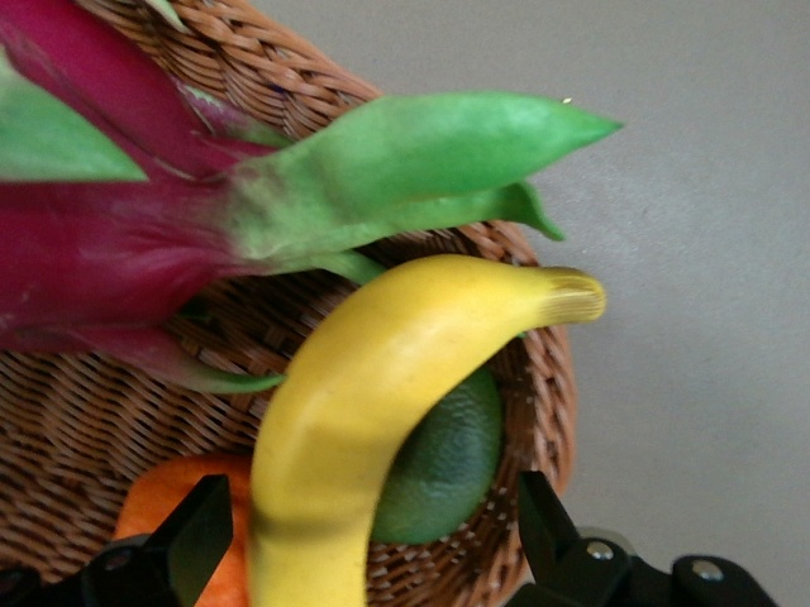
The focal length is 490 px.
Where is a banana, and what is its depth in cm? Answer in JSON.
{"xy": [425, 323], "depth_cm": 13.2}
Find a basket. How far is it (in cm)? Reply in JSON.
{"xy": [89, 423], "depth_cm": 21.8}
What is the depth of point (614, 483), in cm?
25.9
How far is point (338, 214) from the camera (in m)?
0.12
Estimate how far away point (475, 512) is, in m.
0.19
